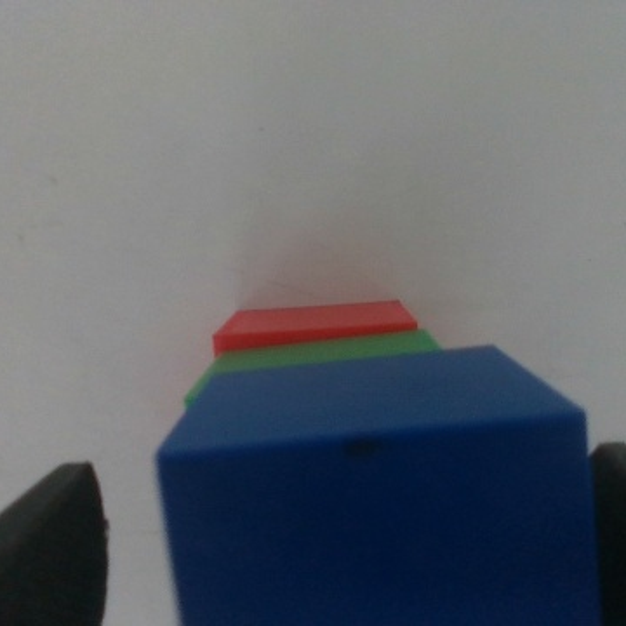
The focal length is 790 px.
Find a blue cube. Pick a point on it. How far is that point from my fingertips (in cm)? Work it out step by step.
Where the fingertips would meet: at (360, 506), depth ≈ 11.9 cm
Blue cube: at (379, 492), depth ≈ 10.6 cm
Ahead = object depth − fingertip depth = 10.6 − 11.9 = -1.3 cm
Right of the fingertips ≈ 0.2 cm
Down from the fingertips ≈ -0.5 cm
Distance = √(ahead² + right² + down²) = √((-1.3)² + 0.2² + (-0.5)²) = 1.4 cm
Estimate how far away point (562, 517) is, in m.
0.109
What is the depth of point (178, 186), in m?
0.228
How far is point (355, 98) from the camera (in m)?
0.226
